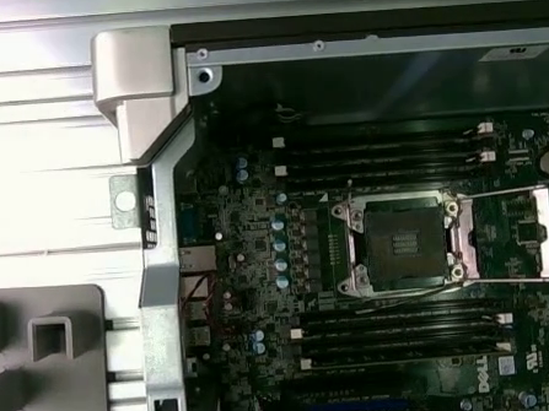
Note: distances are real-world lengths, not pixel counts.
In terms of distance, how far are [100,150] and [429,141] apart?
247 mm

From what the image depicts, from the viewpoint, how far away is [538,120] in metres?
0.378

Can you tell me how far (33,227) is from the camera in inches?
14.26

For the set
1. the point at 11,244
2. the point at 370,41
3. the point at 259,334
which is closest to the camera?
the point at 370,41

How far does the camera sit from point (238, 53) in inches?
8.39

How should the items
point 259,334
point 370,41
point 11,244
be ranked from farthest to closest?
point 11,244
point 259,334
point 370,41

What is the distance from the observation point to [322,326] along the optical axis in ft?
1.138

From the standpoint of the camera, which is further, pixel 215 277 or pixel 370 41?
pixel 215 277

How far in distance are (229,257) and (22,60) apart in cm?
22.3

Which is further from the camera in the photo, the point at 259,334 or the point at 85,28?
the point at 85,28

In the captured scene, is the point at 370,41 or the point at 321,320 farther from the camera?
the point at 321,320

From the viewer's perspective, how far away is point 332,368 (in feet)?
1.131

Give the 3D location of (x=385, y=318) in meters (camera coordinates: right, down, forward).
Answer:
(0.080, 0.082, 0.353)

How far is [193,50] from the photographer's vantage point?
0.694 ft

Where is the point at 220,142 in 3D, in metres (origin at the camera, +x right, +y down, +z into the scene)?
(-0.040, -0.045, 0.357)

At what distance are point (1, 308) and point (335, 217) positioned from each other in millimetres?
259

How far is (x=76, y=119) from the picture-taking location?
1.222 ft

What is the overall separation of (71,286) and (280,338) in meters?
0.162

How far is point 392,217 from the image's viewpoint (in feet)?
1.179

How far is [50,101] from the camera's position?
0.373m

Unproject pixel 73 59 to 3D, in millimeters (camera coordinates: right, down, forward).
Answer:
(-157, -113, 377)

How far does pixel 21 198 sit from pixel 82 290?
0.086 metres

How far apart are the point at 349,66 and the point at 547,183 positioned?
0.220 m
